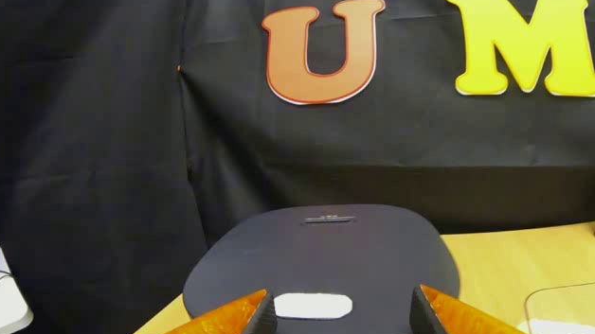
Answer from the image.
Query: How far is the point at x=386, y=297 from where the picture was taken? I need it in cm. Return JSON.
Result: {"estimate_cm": 15.6}
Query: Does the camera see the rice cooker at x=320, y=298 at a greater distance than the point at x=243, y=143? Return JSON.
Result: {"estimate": false}
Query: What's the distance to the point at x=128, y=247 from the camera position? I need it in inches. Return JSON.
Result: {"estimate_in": 28.2}
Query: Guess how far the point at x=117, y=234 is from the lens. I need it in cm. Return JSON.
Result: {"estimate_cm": 69.6}
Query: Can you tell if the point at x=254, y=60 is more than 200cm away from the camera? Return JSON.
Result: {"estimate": false}
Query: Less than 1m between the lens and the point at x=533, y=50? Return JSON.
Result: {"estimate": true}
